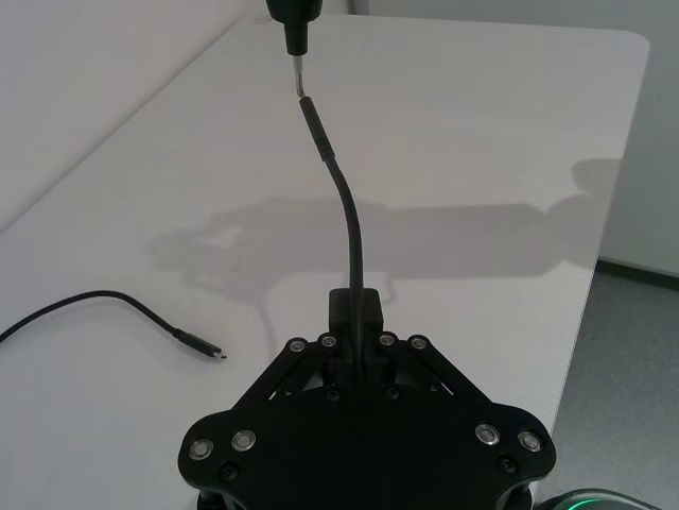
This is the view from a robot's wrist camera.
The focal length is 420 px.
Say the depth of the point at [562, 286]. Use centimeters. 28.8
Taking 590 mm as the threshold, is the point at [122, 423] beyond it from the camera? No.
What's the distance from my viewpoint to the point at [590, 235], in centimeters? 31.0
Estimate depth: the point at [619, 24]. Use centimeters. 73.4
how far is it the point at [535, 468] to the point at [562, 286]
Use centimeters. 22.4
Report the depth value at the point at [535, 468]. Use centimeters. 9.5
